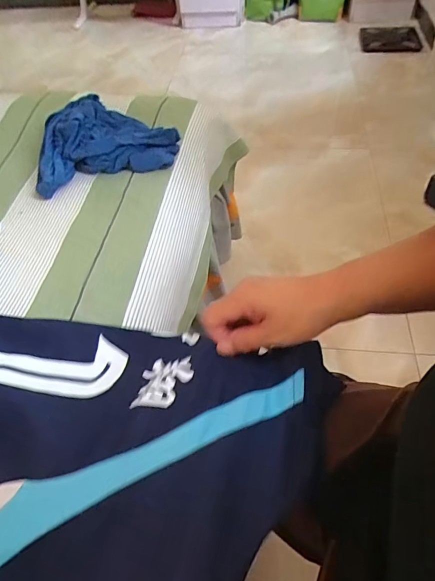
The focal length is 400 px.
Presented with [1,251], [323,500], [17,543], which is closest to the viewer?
[17,543]

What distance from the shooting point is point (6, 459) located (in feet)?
1.07

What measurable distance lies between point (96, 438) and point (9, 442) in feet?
0.24

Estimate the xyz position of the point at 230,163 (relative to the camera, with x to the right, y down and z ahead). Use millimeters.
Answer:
(26, -262, 824)

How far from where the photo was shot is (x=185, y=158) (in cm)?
63.4

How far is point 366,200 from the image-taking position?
1.29 metres

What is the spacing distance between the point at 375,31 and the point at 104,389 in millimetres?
2562

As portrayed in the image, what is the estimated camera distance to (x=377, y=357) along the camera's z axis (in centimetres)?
91.8

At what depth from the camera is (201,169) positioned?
0.66 m

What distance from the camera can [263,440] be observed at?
1.099 ft

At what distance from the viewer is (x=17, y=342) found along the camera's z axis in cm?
41.1

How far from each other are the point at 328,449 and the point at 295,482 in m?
0.04

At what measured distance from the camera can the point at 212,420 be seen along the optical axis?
32.4 centimetres

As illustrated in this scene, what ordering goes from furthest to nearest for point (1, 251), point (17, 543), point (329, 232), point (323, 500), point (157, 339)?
point (329, 232) → point (1, 251) → point (157, 339) → point (323, 500) → point (17, 543)

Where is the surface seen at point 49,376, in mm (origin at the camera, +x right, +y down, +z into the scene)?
(-164, 84, 391)

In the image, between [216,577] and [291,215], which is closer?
[216,577]

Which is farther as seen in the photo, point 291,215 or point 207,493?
point 291,215

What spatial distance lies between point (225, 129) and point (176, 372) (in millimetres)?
554

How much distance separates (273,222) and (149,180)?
720 mm

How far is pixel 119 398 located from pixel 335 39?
246.1 centimetres

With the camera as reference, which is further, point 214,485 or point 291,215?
point 291,215

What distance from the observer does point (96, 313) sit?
0.45 meters

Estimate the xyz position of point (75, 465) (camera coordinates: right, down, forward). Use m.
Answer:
(-0.117, 0.144, 0.330)
